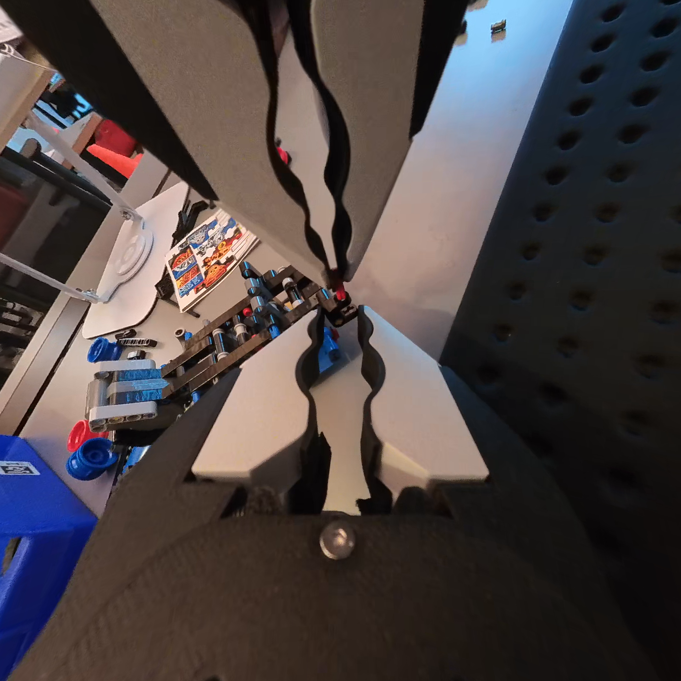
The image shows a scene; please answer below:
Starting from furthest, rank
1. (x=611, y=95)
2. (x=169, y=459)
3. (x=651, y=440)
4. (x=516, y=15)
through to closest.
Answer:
(x=516, y=15), (x=611, y=95), (x=651, y=440), (x=169, y=459)

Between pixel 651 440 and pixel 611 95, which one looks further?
pixel 611 95

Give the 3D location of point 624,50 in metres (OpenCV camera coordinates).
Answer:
(0.146, -0.149, 0.147)

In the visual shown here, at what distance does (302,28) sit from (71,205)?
151.7cm

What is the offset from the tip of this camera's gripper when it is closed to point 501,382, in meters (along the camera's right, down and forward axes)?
(0.070, 0.034, -0.028)

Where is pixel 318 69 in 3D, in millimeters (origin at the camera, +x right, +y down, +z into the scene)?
(-5, -61, 65)

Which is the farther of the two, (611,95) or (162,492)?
(611,95)

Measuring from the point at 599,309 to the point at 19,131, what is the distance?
4.33 m

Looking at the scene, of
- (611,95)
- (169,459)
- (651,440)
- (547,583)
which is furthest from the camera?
(611,95)

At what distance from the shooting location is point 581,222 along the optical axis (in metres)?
0.13

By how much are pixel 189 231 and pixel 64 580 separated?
0.35 meters

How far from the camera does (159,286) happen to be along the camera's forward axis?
0.34m

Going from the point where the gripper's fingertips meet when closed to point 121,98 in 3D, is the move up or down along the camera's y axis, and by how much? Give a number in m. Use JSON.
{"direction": "up", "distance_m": 0.035}

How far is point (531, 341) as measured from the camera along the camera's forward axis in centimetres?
12.3

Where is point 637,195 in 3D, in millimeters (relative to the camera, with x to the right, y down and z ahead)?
(128, -62, 123)

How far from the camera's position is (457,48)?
23.8cm

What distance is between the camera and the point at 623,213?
0.12 m

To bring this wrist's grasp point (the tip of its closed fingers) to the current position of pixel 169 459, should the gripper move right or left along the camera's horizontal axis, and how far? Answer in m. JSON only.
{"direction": "left", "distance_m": 0.040}

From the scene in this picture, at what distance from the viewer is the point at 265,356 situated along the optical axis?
0.10 metres

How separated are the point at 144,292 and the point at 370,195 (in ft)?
1.18

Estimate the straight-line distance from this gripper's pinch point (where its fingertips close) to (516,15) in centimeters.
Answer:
27.8

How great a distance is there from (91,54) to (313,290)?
0.12 m

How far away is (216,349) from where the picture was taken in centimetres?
17.2

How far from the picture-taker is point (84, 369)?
1.198 feet

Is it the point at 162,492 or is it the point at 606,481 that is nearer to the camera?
the point at 162,492

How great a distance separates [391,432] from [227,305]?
235 millimetres

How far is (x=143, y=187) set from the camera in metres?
0.50
